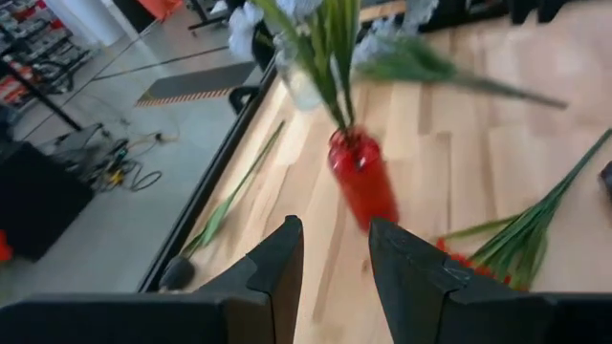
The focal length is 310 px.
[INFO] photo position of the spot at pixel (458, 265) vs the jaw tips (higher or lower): Lower.
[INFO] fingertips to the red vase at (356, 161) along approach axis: 17 cm.
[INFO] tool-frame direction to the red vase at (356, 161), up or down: Down.
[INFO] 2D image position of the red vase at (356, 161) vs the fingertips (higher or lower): Higher.
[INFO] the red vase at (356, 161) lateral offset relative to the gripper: 3 cm right.
